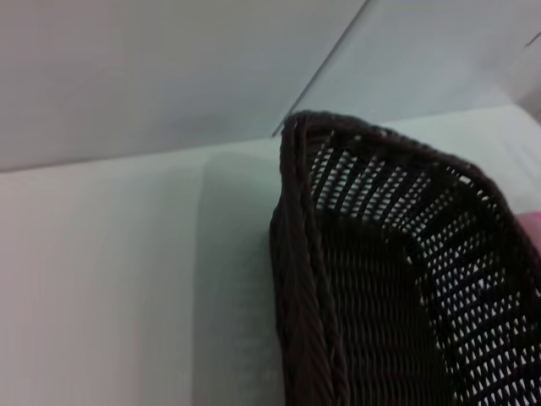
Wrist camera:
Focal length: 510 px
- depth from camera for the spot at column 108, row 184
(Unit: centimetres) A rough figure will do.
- The spot at column 108, row 184 sits about 36 centimetres away.
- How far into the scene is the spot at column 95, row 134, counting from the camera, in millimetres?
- Somewhere near 340 millimetres.
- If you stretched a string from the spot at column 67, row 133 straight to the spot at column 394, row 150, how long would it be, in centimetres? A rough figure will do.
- ~23 centimetres
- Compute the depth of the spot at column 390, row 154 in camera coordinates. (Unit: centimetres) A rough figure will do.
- It's roughly 39 centimetres from the lens.
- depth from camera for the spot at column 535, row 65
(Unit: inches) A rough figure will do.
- The camera is 30 inches from the spot at column 535, row 65.
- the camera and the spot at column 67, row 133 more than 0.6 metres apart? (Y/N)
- N
